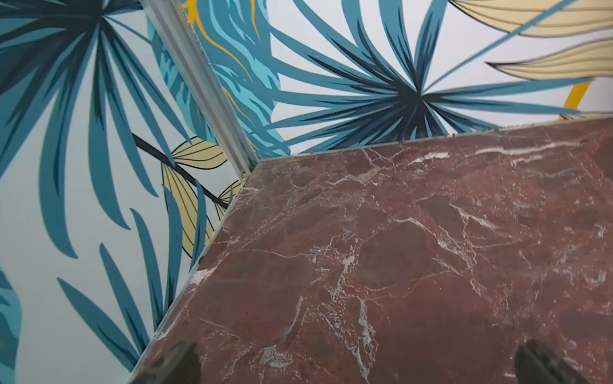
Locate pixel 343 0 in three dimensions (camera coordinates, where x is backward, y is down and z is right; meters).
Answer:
(-0.403, -0.229, 0.049)

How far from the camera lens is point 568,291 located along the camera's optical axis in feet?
0.818

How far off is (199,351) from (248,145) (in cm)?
33.2

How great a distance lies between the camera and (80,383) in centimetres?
37.7

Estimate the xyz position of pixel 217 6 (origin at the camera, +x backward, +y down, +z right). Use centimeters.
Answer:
(-45.8, -23.8, -11.9)

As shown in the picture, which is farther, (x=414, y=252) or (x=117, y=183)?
(x=117, y=183)

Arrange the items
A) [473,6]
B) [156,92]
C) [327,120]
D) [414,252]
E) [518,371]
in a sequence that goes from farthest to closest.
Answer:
[327,120], [156,92], [473,6], [414,252], [518,371]

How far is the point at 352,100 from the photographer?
0.488 meters

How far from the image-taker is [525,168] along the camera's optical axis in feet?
1.159

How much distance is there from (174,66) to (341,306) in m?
0.396

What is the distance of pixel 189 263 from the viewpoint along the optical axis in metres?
0.512

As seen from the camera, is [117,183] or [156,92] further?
[156,92]

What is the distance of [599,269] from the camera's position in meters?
0.250

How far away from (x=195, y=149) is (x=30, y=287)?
9.74 inches

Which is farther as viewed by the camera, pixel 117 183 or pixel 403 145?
pixel 403 145

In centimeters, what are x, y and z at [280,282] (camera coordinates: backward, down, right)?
(-37.1, 9.0, -2.4)

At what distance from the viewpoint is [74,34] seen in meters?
0.380

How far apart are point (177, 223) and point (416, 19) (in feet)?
1.351

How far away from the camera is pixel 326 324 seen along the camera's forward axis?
31.6 centimetres

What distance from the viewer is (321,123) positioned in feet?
1.737

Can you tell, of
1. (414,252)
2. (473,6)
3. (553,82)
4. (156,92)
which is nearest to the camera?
(414,252)

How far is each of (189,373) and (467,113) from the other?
0.464 meters

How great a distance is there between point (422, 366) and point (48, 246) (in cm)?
35.2
